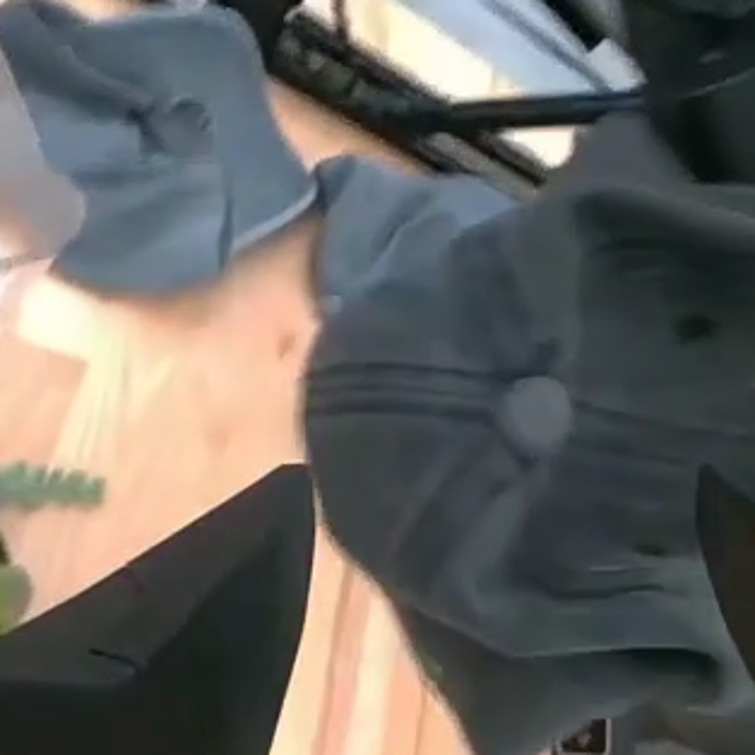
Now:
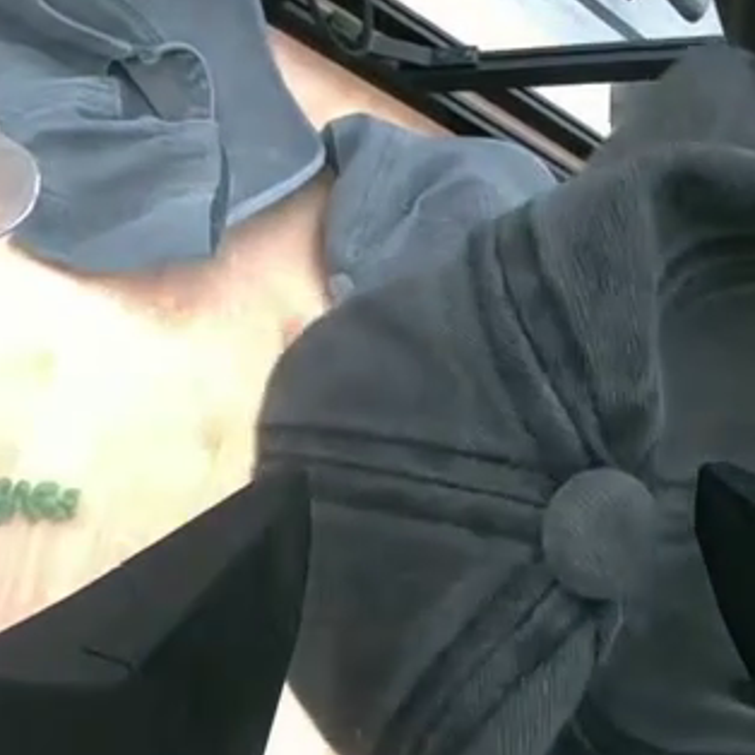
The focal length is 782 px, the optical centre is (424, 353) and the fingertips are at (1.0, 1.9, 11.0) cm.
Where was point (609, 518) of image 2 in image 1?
[538, 405]
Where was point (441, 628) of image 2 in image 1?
[430, 484]
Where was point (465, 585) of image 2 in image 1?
[445, 456]
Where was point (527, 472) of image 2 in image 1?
[486, 380]
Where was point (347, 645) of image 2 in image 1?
[372, 504]
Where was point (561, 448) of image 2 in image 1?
[510, 365]
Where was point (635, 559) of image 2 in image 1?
[554, 430]
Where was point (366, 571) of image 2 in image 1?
[380, 452]
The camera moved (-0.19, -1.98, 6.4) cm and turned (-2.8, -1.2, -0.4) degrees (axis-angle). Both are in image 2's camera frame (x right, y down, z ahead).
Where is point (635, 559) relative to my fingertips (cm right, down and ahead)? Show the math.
Match in image 1: (554, 430)
Lens distortion: small
Without the rotation = (554, 430) rotated by (2.8, 1.2, 0.4) degrees = (570, 393)
Parallax in y = 393 - 559 = -166 px
Pixels from centre = 393 - 353 = 40 px
Depth = (focal length × move down - pixels from centre × move ahead) / parallax = (782 × (-1.98) - 40 × 6.4) / (-166) = (-1548.36 - 256) / (-166) = -1804.36 / (-166) = 10.9 cm
Right of the camera = (x - centre x) × depth / focal length = (635 - 424) × 10.9 / 782 = 2.9 cm
Down from the camera = (y - centre y) × depth / focal length = (559 - 353) × 10.9 / 782 = 2.9 cm
From the fingertips = (right, down, depth) - fingertips = (2.9, 2.9, 10.9) - (1.0, 1.9, 11.0) = (1.9, 1.0, -0.1) cm
Between the fingers? yes
